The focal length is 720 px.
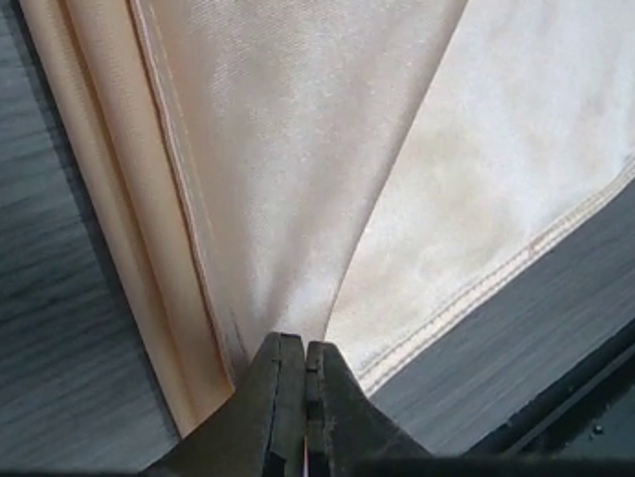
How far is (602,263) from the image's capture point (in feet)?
0.91

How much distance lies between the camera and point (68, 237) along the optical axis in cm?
12.5

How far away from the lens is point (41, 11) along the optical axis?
0.11 metres

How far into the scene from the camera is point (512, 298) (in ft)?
0.78

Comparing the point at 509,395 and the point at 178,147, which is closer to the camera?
the point at 178,147

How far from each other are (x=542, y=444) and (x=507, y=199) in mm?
131

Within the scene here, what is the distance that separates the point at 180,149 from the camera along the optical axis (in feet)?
0.43

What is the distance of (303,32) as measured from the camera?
146 millimetres

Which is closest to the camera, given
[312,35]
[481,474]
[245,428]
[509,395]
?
[481,474]

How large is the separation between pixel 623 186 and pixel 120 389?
7.95 inches

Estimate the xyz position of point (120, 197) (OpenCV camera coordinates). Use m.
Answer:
(-0.035, -0.007, 0.127)

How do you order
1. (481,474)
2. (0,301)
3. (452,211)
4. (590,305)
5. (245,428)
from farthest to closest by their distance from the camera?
1. (590,305)
2. (452,211)
3. (0,301)
4. (245,428)
5. (481,474)

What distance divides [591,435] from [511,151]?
16.8cm

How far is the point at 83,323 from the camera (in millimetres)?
132

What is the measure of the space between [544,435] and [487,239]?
0.13 metres

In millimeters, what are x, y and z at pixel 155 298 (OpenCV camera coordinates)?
(-31, 12, 138)

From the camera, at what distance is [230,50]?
135mm

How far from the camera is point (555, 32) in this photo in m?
0.21

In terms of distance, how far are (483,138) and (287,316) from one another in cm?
7.9

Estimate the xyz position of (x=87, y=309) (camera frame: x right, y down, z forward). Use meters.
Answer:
(-0.042, 0.013, 0.132)

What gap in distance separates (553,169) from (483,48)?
0.188 feet

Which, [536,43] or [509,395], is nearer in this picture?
[536,43]

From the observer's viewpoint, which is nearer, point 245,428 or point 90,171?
point 245,428
